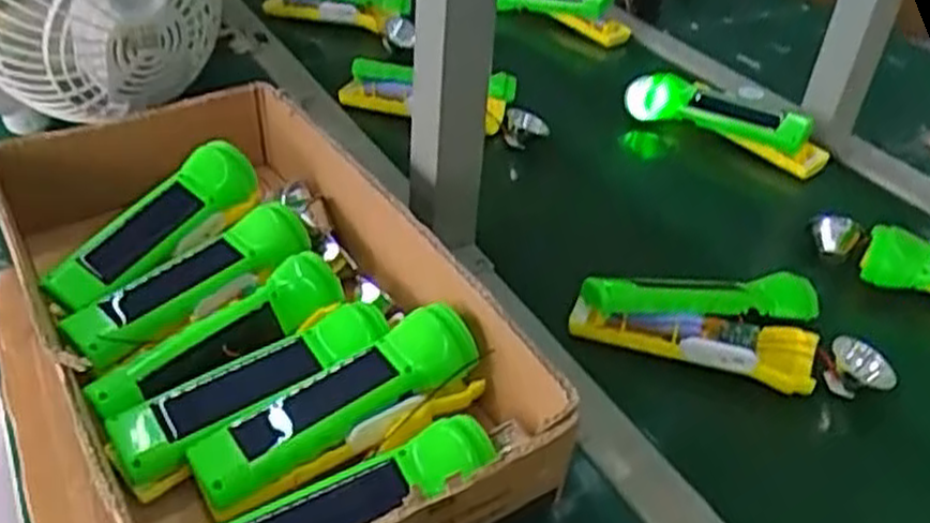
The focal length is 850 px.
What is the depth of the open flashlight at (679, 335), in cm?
58.2
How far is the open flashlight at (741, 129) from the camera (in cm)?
82.3
